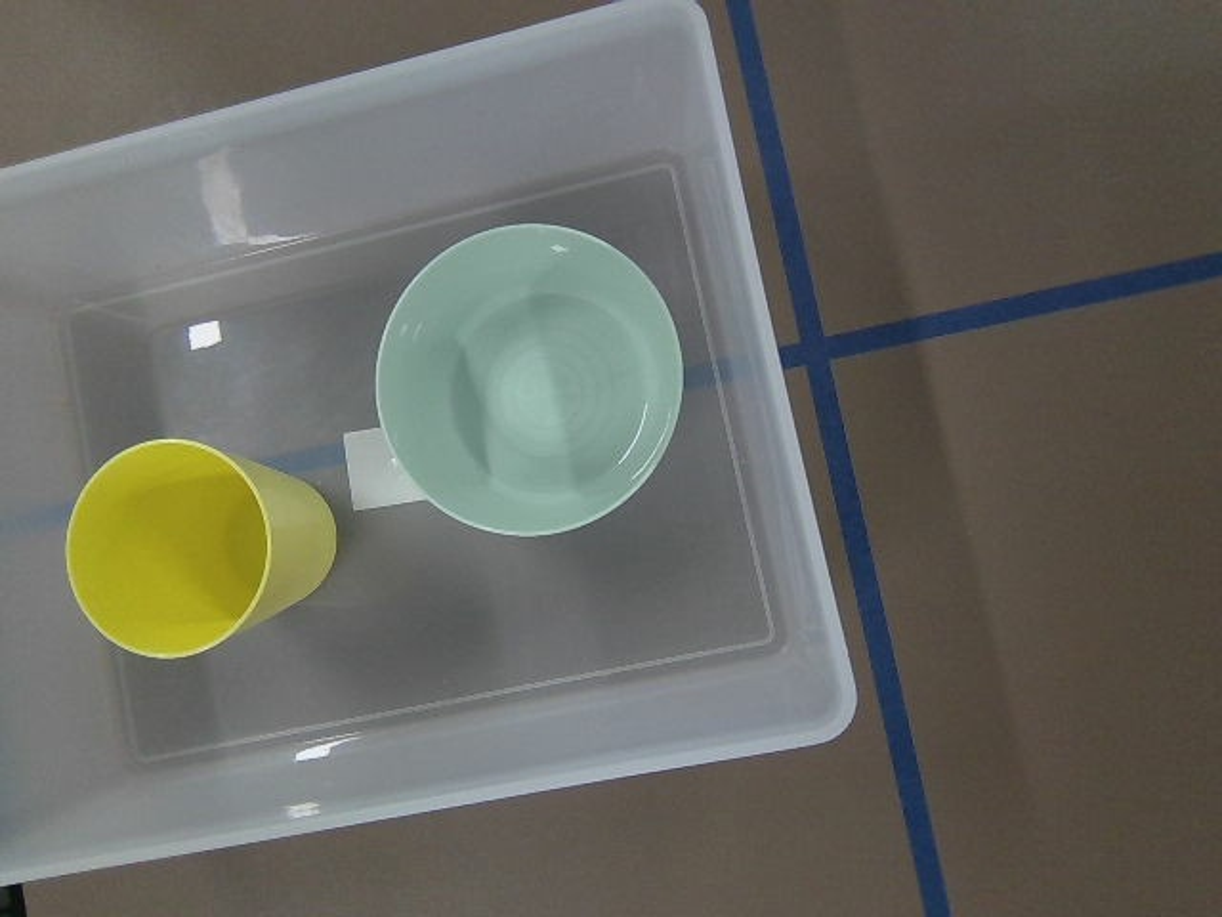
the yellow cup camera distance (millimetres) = 369
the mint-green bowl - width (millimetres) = 121
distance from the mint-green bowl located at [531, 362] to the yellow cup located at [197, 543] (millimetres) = 158
